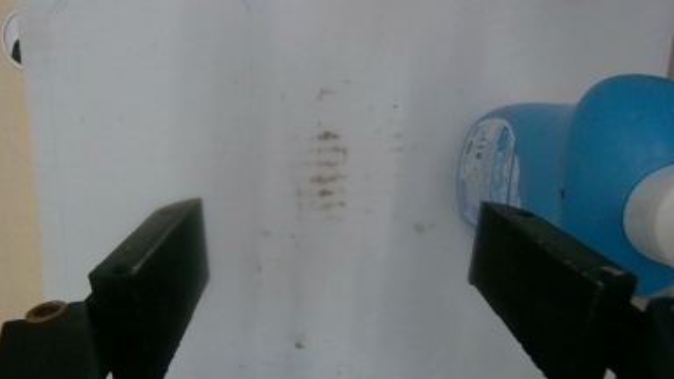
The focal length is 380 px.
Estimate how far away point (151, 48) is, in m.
0.309
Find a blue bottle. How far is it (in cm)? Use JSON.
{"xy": [571, 162], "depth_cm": 14.0}
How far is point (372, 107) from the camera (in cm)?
29.4
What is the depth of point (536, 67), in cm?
27.5
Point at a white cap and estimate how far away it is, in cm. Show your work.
Position in the image: (650, 207)
Edges: (648, 176), (648, 257)
Span in the image = 257 − 176 = 81 px
True span ≈ 2.5 cm
Distance = focal length × true span ÷ span in the image = 380 × 2.5 ÷ 81 = 11.7 cm
